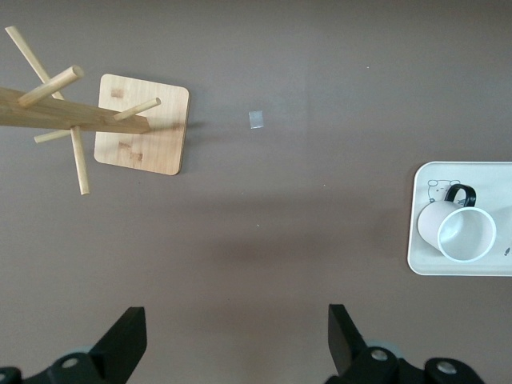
Was the camera aimed too far left to have the cup centred? yes
Ignoring the half of the frame that the black handle is missing from, which half remains to look at, right or left? right
